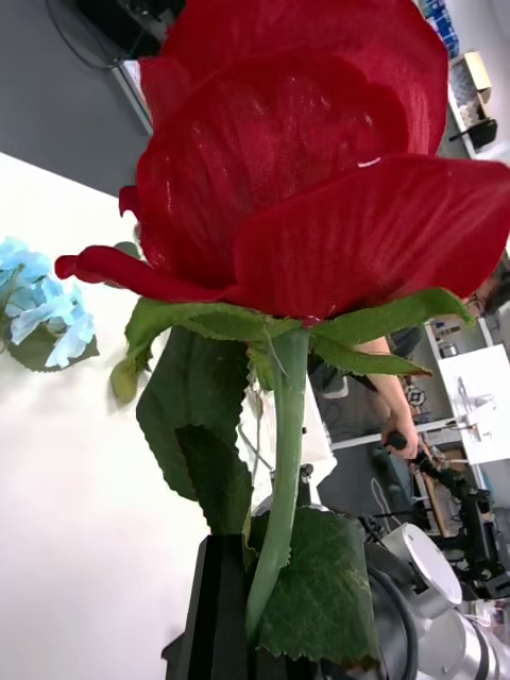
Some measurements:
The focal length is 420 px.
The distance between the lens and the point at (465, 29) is 15.6 feet.
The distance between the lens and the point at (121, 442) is 1.7 feet.
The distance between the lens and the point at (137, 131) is 7.2 feet.
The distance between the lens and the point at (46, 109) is 5.5 feet.
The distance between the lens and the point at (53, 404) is 1.5 feet.
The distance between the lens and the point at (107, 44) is 7.2 feet.
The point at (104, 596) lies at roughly 1.4 feet from the camera.
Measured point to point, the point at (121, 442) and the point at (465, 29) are 20.4 feet apart.
